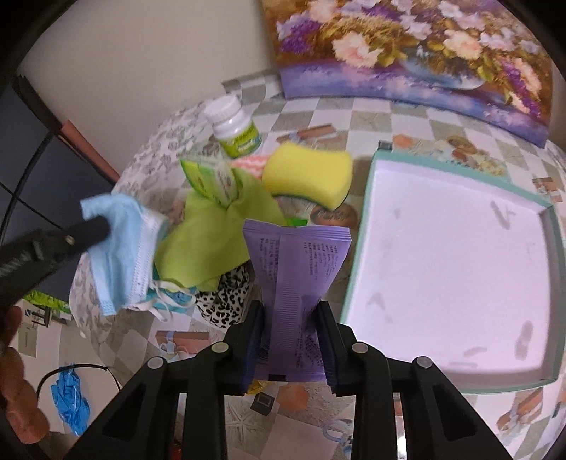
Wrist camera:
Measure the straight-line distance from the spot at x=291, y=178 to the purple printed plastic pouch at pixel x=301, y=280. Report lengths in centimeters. It comes to 15.6 cm.
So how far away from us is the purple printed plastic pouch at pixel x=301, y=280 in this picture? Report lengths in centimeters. That's 10.0 cm.
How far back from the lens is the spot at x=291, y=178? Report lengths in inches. The spot at x=291, y=178 sits about 9.0 in away.
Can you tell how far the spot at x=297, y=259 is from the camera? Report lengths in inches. It's roughly 4.1 in from the lens.
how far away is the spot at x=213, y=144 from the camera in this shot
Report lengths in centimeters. It's about 37.0 cm away.
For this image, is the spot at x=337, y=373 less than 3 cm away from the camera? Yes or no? No.
